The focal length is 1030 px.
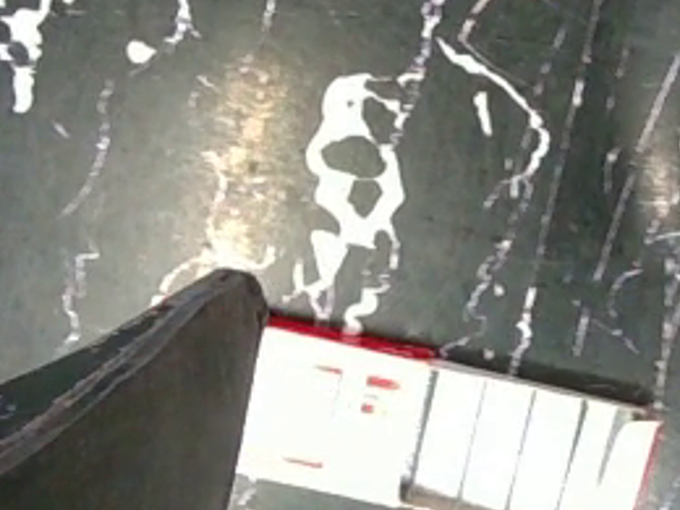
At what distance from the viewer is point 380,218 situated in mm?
271

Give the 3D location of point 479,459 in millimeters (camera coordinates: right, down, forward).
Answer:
(36, 53, 268)

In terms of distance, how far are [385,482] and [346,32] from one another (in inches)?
4.54

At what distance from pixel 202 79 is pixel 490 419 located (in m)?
0.115

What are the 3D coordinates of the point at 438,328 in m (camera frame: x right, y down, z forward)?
(0.026, 0.019, 0.272)

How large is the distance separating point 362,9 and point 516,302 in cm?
8.6

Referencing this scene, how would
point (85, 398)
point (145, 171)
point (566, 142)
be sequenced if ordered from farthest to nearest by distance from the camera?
point (145, 171) > point (566, 142) > point (85, 398)

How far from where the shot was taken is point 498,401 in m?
0.265

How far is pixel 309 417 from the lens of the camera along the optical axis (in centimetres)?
27.1

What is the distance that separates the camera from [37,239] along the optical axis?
0.960 ft

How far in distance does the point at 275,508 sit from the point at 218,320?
162 millimetres

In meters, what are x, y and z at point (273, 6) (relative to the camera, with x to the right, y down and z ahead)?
(-0.017, -0.064, 0.269)

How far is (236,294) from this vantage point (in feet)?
0.477

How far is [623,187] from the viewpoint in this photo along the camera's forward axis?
0.255 meters

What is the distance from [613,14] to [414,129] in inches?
2.32

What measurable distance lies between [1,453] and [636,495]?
19.9 cm

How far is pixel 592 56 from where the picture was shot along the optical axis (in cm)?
25.2

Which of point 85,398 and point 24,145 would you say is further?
point 24,145

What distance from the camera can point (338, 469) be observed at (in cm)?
27.1

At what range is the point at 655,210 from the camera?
0.834 ft

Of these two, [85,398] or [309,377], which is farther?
[309,377]

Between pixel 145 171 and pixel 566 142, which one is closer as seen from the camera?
pixel 566 142

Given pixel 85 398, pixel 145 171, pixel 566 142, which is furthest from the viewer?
pixel 145 171
